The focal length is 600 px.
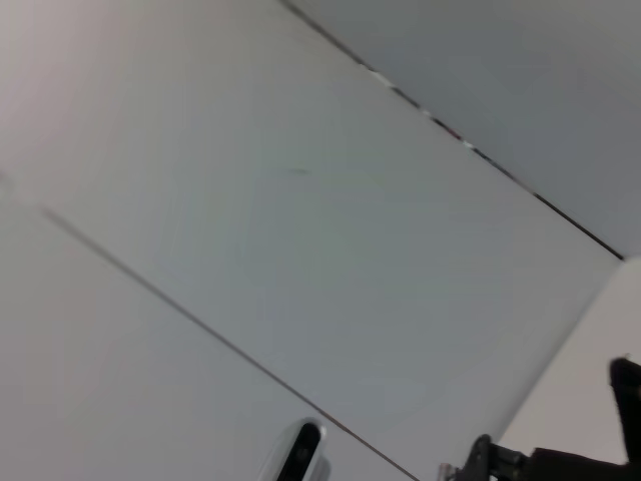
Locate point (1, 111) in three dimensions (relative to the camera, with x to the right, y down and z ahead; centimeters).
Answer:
(-44.1, -17.7, 83.0)

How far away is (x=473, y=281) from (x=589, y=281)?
0.539 ft

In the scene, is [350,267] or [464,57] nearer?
[464,57]

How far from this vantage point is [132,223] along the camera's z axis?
819mm

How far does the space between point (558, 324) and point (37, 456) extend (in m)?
0.707

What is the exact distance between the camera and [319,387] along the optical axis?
2.664 feet

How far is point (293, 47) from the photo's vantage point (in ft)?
2.828

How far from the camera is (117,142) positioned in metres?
0.834

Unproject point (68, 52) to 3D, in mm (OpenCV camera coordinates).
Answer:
(-358, -262, 847)

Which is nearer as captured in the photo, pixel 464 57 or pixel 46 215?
pixel 464 57

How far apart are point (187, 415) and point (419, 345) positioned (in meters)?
0.320

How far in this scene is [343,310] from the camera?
0.823 metres

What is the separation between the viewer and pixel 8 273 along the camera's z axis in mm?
801

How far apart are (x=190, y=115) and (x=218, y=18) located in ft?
0.482

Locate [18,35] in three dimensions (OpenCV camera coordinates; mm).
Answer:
(-428, -286, 847)

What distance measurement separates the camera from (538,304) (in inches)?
33.23

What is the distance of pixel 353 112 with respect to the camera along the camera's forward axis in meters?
0.853

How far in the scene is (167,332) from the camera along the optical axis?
2.645ft

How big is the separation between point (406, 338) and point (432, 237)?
14.3 cm

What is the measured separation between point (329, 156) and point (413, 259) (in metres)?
0.184
